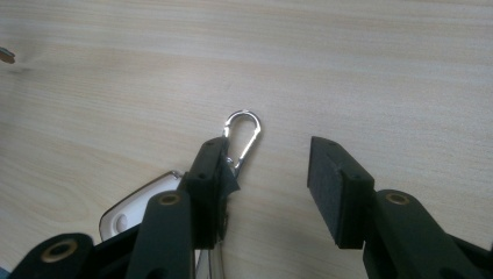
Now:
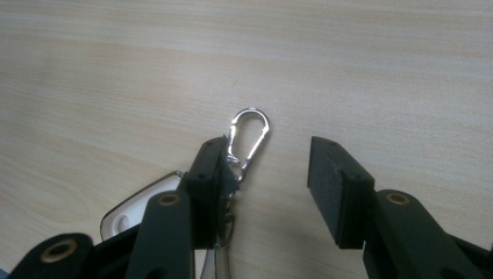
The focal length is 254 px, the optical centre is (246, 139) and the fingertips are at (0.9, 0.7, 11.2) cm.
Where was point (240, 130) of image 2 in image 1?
[233, 131]
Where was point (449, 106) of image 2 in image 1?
[429, 107]
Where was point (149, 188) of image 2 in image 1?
[146, 188]
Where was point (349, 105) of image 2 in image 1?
[336, 107]
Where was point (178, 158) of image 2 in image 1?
[174, 159]
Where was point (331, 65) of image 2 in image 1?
[320, 69]
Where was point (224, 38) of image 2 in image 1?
[219, 44]
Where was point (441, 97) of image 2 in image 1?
[421, 99]
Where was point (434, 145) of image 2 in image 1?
[415, 145]
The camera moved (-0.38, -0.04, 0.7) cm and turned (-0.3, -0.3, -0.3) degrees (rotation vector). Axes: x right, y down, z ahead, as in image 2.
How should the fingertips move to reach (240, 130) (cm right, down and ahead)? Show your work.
Match in image 1: (233, 131)
Lens distortion: small
Without the rotation = (233, 131) rotated by (0.3, 0.3, 0.3) degrees = (234, 130)
Disparity in x = 234 - 240 = -6 px, too small to triangulate
Depth by eye ≈ 15.7 cm
Right of the camera = (x - centre x) * depth / focal length = (240 - 246) * 15.7 / 254 = -0.4 cm
Down from the camera = (y - centre y) * depth / focal length = (130 - 139) * 15.7 / 254 = -0.6 cm
Offset = (right, down, depth) - fingertips = (-0.4, -0.6, 15.7) - (0.9, 0.7, 11.2) = (-1.3, -1.3, 4.5) cm
Would the fingertips close on that exact spot? no
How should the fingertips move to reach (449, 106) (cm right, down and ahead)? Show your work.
Match in image 1: (429, 107)
Lens distortion: small
Without the rotation = (429, 107) rotated by (0.3, 0.3, 0.3) degrees = (431, 106)
Disparity in x = 431 - 449 = -18 px
Pixels from centre = 431 - 246 = 185 px
Depth = (focal length * move right - pixels from centre * move ahead) / disparity = (254 * (-0.38) - 185 * 0.7) / (-18) = (-96.52 - 129.5) / (-18) = -226.02 / (-18) = 12.6 cm
Right of the camera = (x - centre x) * depth / focal length = (449 - 246) * 12.6 / 254 = 10.1 cm
Down from the camera = (y - centre y) * depth / focal length = (106 - 139) * 12.6 / 254 = -1.6 cm
Offset = (right, down, depth) - fingertips = (10.1, -1.6, 12.6) - (0.9, 0.7, 11.2) = (9.2, -2.3, 1.4) cm
Would the fingertips close on that exact spot? no
